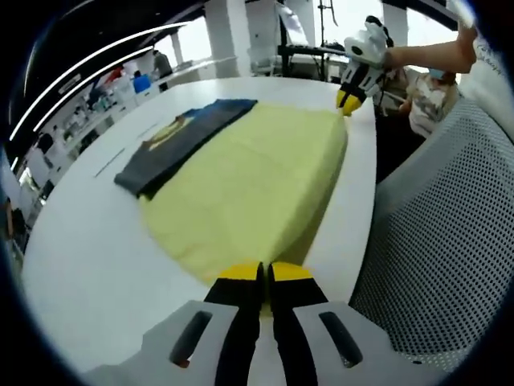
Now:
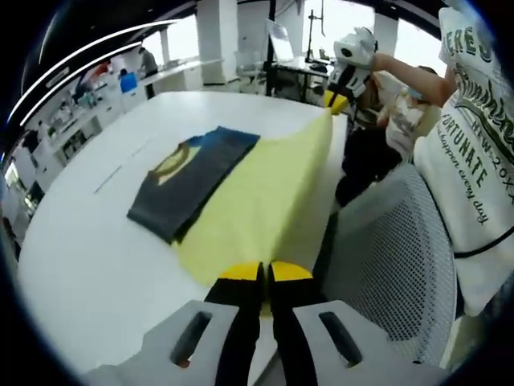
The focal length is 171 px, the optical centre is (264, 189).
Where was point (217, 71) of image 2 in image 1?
[231, 68]
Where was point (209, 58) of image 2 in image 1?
[222, 56]
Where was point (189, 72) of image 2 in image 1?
[203, 70]
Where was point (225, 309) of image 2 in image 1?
on the gripper
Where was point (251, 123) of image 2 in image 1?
[267, 95]
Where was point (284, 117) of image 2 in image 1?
[304, 89]
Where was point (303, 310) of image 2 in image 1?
on the gripper
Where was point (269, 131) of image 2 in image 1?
[288, 100]
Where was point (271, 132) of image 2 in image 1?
[290, 101]
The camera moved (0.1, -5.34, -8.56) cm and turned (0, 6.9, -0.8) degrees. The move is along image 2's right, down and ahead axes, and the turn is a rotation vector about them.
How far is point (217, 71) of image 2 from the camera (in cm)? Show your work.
Match in image 1: (231, 68)
Lens distortion: too large to triangulate
Depth by eye ≈ 322.0 cm
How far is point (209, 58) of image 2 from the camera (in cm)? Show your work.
Match in image 1: (222, 56)
Lens distortion: too large to triangulate
Depth by eye ≈ 319.7 cm
